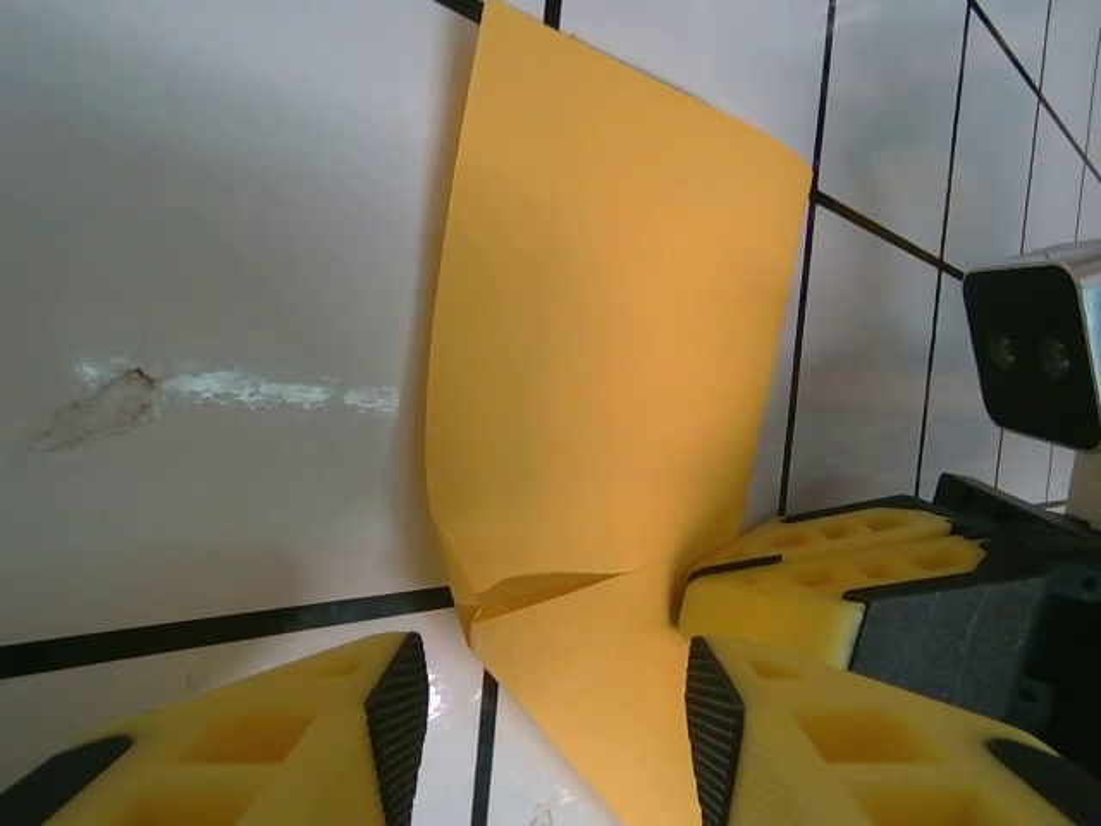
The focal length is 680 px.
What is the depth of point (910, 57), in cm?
22.5
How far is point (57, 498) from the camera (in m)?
0.081
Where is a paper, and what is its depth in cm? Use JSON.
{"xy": [621, 241], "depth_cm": 13.9}
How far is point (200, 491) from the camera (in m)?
0.091
